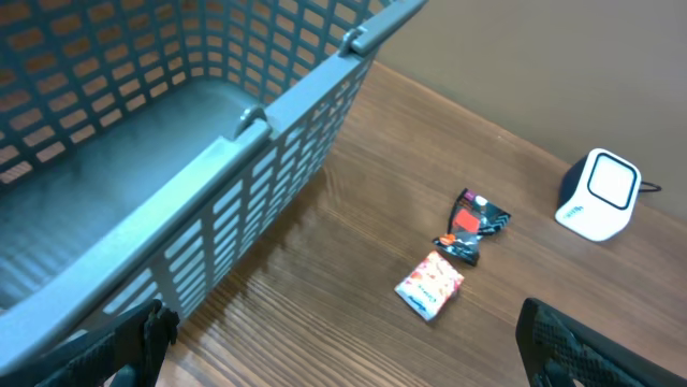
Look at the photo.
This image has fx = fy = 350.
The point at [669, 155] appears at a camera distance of 23.7 inches.
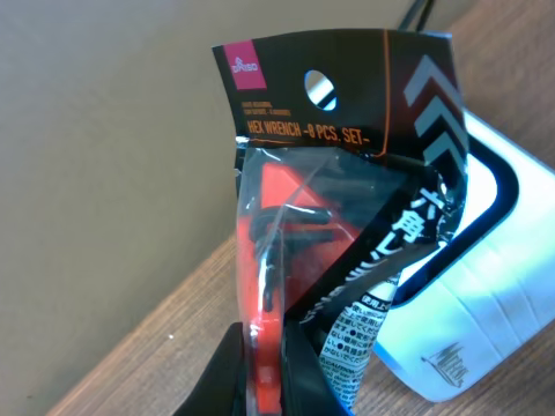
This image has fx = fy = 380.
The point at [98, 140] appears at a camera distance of 8.5 inches.
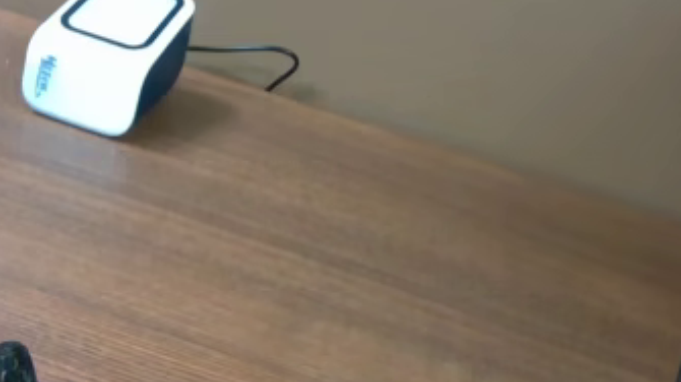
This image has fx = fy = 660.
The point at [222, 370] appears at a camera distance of 13.3 inches.
